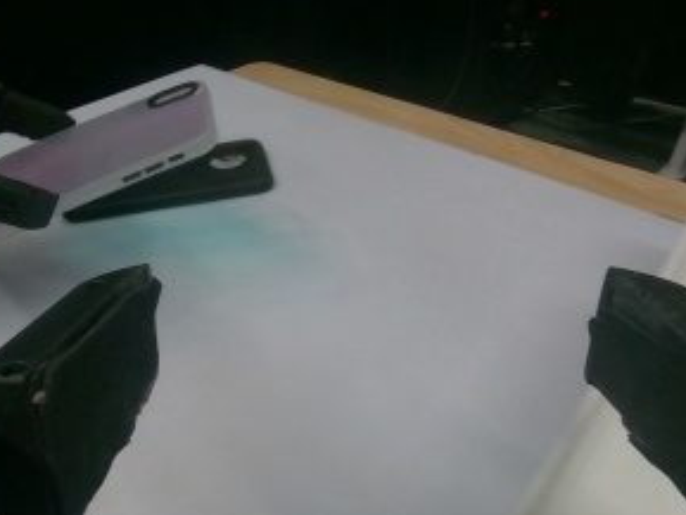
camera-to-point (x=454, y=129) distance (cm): 53.3
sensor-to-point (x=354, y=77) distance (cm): 161.1
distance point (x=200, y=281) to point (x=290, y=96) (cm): 30.9
